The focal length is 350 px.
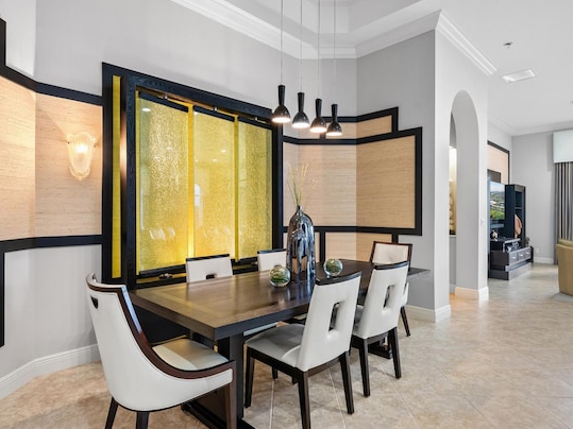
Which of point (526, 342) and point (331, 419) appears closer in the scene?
point (331, 419)

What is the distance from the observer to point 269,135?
4424mm

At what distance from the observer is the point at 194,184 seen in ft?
11.9

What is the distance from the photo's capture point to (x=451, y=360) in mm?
3109

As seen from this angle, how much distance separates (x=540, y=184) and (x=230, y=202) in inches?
345

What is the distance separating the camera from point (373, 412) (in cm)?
228

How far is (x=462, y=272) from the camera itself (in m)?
5.36

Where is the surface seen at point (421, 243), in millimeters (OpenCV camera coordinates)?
(1634, 355, 4328)

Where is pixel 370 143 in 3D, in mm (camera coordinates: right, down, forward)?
(1139, -961, 4846)

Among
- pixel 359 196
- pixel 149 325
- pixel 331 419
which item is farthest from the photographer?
pixel 359 196

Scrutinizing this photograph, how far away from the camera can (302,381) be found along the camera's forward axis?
197cm

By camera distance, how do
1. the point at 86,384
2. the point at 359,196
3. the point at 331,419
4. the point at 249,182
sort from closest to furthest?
the point at 331,419 → the point at 86,384 → the point at 249,182 → the point at 359,196

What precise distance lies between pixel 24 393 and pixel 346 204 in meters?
3.98

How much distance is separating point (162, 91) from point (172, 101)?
17 centimetres

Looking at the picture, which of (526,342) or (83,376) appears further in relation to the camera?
(526,342)

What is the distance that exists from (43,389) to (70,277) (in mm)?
832

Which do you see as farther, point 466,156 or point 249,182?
point 466,156

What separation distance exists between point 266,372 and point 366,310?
1.04 m

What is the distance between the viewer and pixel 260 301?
6.90ft

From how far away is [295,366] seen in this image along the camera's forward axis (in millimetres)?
2004

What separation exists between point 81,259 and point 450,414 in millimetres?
2980

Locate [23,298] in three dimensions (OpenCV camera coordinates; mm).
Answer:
(-1982, 638, 2609)

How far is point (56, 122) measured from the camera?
279 cm
